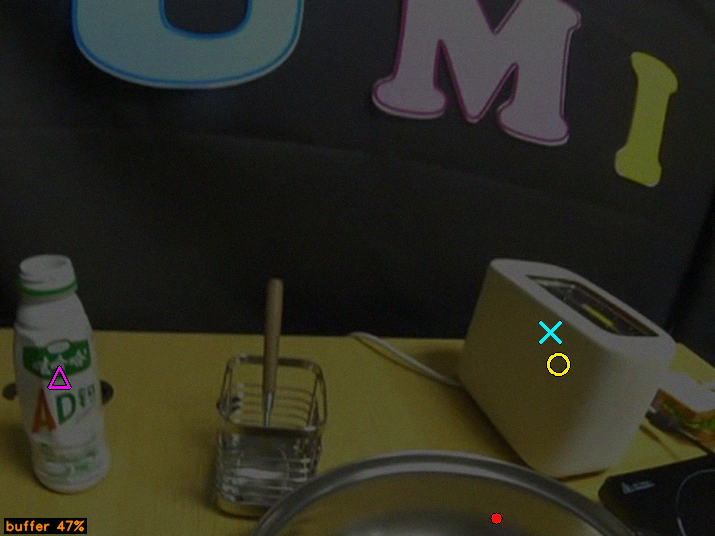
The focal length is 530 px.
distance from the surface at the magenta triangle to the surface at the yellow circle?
41.5cm.
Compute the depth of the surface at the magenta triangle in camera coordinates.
28.1cm.
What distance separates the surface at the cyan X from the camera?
47.6cm.
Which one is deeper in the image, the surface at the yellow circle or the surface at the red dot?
The surface at the yellow circle.
